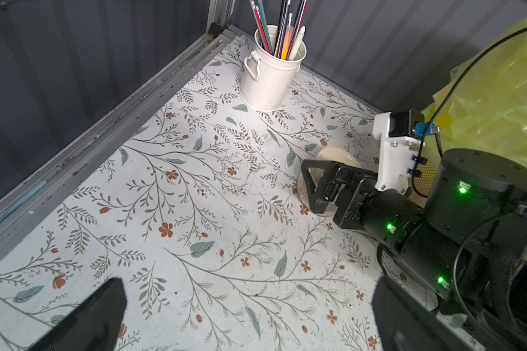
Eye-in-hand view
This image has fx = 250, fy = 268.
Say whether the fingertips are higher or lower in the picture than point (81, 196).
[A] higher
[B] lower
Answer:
[B]
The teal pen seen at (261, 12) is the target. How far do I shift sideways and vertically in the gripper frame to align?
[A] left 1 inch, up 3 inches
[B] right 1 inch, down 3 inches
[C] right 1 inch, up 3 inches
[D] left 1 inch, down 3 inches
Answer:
[C]
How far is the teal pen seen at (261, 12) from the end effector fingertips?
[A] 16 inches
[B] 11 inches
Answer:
[A]
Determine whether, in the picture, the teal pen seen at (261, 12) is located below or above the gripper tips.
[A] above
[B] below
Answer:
[A]
